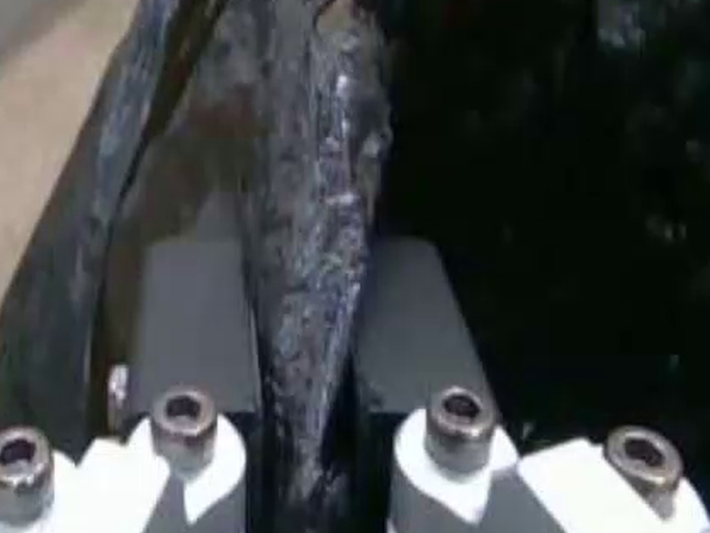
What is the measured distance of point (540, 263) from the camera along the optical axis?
0.763 ft

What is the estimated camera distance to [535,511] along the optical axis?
8.0cm

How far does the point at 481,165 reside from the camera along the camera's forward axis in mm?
205

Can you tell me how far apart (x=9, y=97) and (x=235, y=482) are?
0.787 metres

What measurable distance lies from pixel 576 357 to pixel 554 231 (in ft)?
0.110

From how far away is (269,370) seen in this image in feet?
0.330

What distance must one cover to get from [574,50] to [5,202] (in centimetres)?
62.2

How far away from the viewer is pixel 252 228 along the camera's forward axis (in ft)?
0.372

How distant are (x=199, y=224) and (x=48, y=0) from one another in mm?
860

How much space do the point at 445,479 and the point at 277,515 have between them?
0.019 metres

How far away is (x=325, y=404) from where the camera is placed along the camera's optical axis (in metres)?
0.098

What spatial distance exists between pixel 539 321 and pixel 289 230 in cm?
14.7

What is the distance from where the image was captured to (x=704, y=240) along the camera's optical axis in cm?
24.0

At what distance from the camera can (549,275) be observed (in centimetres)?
23.5

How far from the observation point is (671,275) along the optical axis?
24.5 cm

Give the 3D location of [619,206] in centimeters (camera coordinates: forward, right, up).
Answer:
(23.0, 6.6, 1.2)

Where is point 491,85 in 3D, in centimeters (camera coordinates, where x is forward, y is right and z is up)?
(19.0, 2.9, 3.0)

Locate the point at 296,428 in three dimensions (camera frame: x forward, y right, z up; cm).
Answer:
(9.7, -0.7, -1.4)
